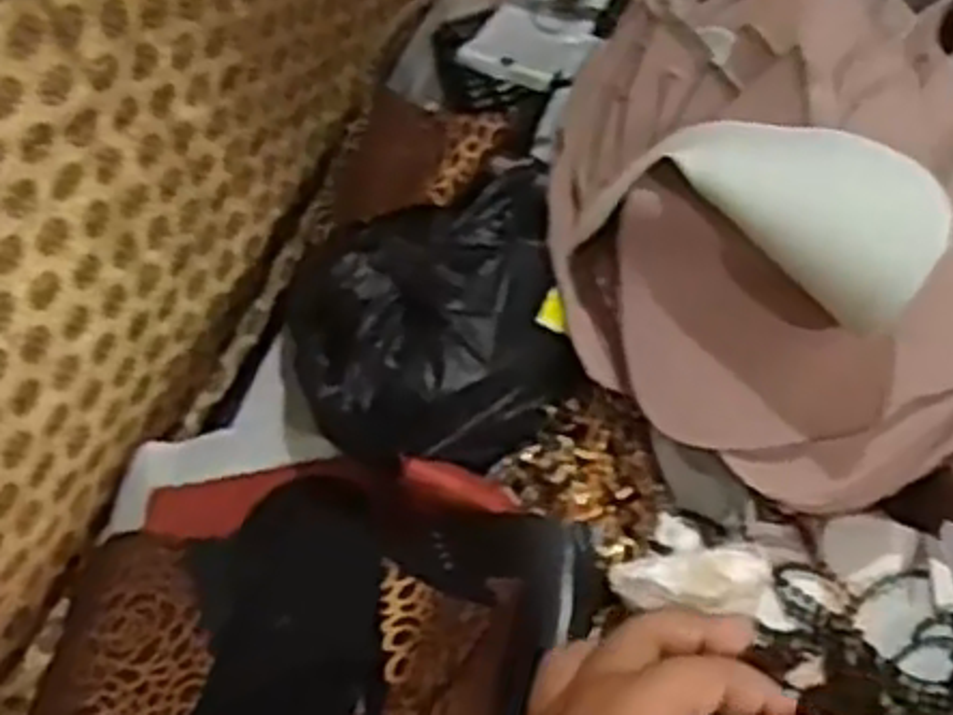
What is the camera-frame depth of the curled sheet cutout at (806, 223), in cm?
45.3
